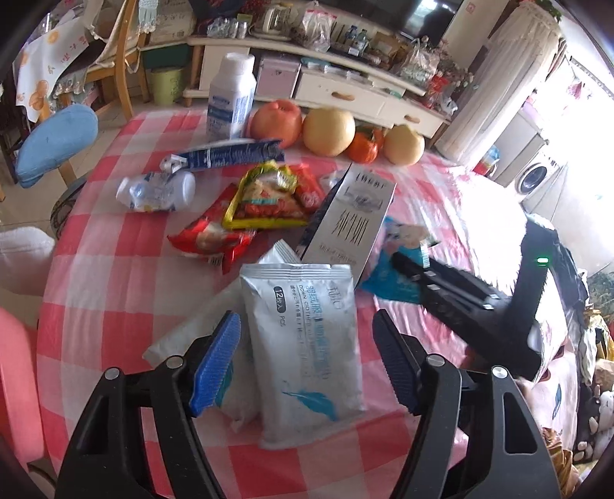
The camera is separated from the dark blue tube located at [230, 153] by 0.233 m.
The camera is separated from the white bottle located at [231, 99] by 0.222 m.
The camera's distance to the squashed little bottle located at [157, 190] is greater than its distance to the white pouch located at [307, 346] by 0.059 m.
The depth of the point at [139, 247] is 0.190 m.
